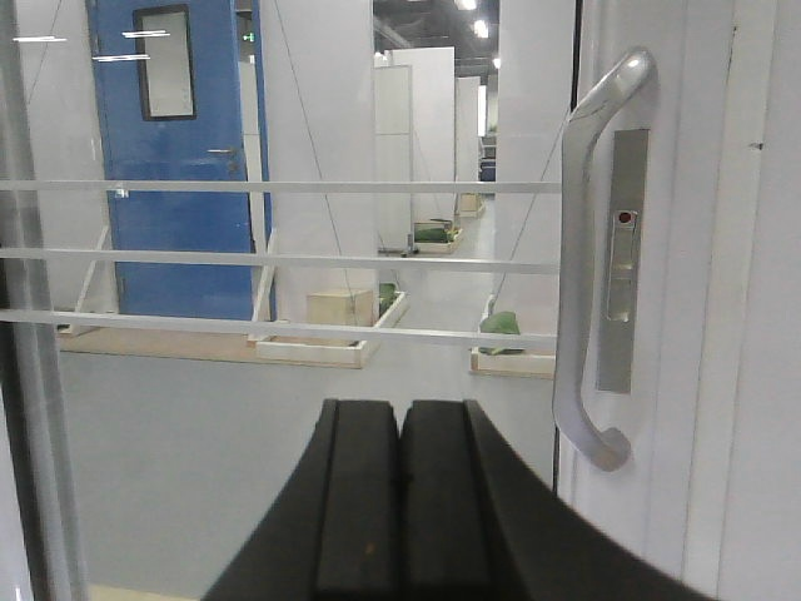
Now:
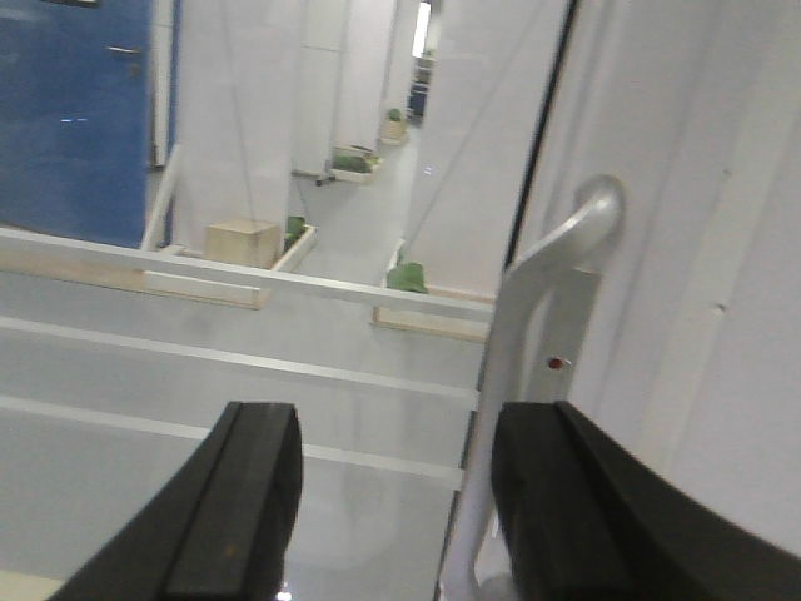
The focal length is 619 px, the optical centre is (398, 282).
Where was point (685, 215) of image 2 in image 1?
[708, 69]
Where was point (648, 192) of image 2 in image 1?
[674, 55]
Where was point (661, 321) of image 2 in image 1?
[708, 165]
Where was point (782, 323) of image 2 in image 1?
out of view
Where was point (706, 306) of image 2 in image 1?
[744, 146]
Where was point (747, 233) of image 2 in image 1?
[765, 76]
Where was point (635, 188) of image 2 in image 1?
[662, 54]
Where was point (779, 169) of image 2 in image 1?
[778, 19]
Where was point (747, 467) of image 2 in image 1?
out of view
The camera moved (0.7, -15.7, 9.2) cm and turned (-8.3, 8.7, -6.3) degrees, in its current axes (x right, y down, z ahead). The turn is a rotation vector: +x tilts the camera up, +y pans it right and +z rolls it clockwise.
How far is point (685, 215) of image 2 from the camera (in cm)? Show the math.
In image 1: (708, 69)
Lens distortion: small
Without the rotation = (708, 69) rotated by (8.3, -8.7, 6.3) degrees = (637, 12)
Parallax in y = 12 - 215 = -203 px
Pixels from centre = 12 - 282 = -270 px
Depth = (focal length · move down - pixels from centre · move ahead) / parallax = (619 · (-15.7) - (-270) · 9.2) / (-203) = (-9718.3 - (-2484)) / (-203) = -7234.3 / (-203) = 35.6 cm
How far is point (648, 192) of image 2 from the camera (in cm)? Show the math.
In image 1: (674, 55)
Lens distortion: small
Without the rotation = (674, 55) rotated by (8.3, -8.7, 6.3) degrees = (608, -8)
Parallax in y = -8 - 192 = -200 px
Pixels from centre = -8 - 282 = -290 px
Depth = (focal length · move down - pixels from centre · move ahead) / parallax = (619 · (-15.7) - (-290) · 9.2) / (-200) = (-9718.3 - (-2668)) / (-200) = -7050.3 / (-200) = 35.3 cm
